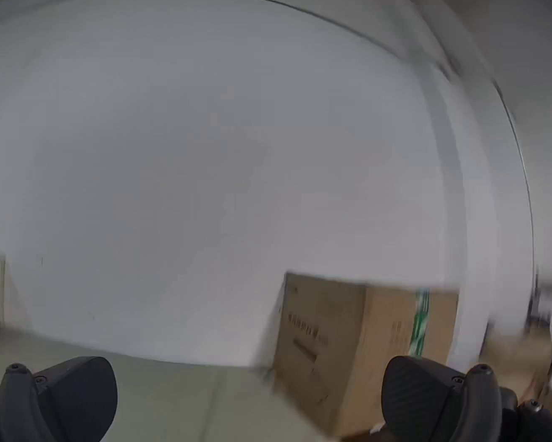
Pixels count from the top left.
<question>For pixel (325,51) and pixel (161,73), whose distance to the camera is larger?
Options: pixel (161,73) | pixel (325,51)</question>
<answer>pixel (325,51)</answer>
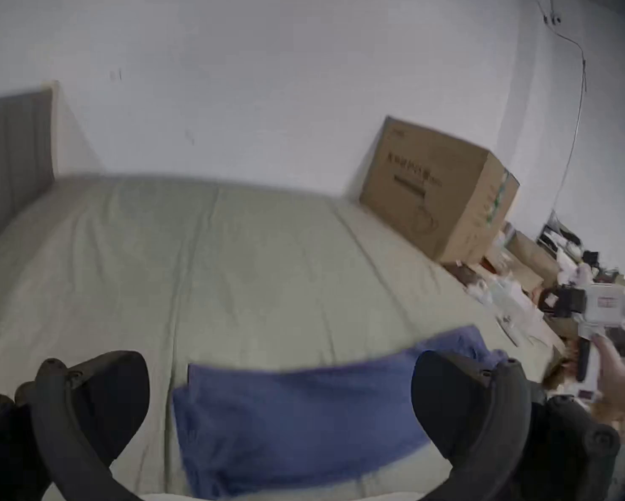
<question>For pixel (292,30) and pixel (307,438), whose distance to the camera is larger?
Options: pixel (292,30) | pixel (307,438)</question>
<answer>pixel (292,30)</answer>
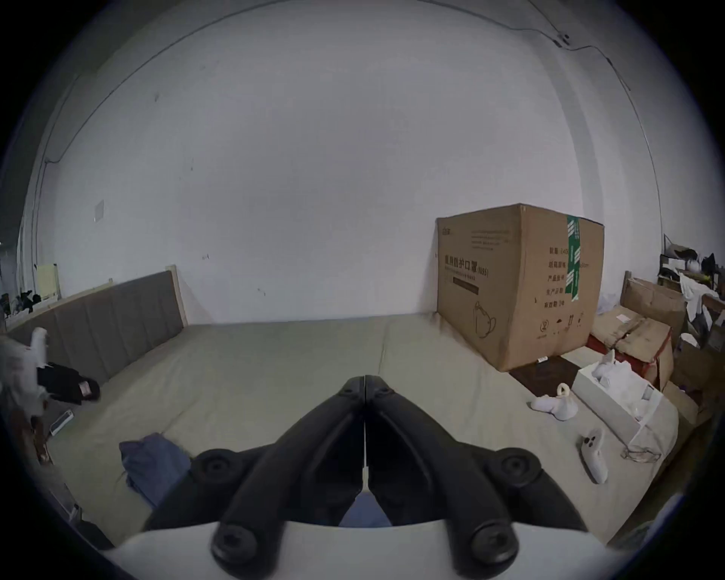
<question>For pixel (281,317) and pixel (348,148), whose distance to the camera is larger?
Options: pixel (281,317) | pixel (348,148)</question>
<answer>pixel (281,317)</answer>
